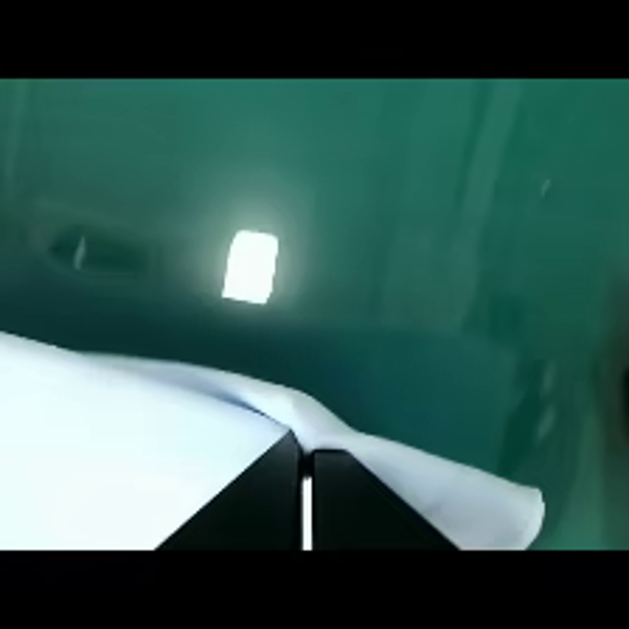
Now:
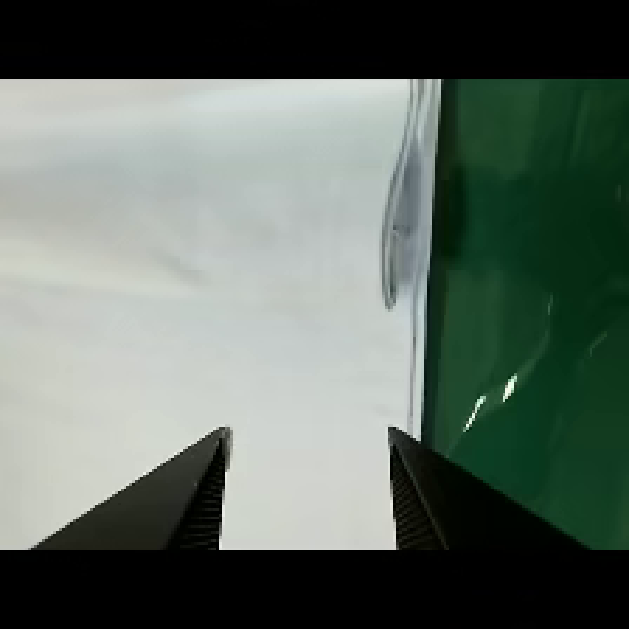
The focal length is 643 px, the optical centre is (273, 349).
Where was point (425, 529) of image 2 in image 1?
on the gripper
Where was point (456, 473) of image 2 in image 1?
on the gripper
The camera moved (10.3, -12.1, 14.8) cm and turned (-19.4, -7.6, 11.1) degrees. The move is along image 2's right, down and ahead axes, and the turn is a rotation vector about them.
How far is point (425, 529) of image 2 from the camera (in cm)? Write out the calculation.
Match in image 1: it moves with the camera, so can't triangulate
Depth by eye ≈ 13.1 cm
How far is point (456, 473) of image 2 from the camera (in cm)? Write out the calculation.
Match in image 1: it moves with the camera, so can't triangulate
Depth by eye ≈ 13.3 cm
